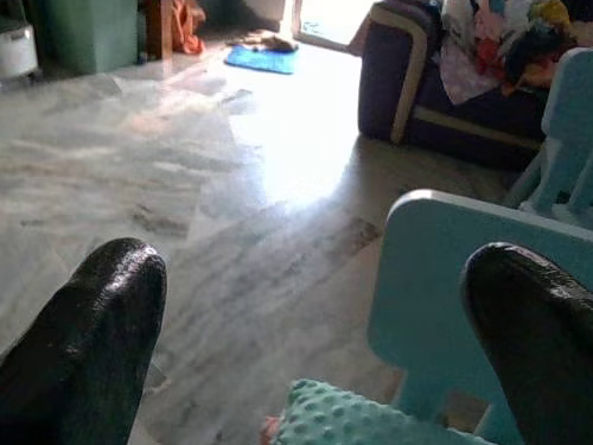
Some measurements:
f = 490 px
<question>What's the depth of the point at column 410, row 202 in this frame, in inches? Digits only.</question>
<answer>18.1</answer>
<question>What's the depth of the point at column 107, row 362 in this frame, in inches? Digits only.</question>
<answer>2.8</answer>
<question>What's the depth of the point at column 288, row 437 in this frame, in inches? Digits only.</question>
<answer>18.4</answer>
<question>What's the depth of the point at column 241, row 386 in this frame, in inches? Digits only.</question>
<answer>40.7</answer>
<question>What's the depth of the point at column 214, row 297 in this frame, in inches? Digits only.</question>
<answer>48.5</answer>
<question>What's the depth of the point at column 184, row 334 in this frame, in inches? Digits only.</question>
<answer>44.3</answer>
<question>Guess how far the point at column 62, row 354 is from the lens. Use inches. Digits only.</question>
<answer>2.5</answer>
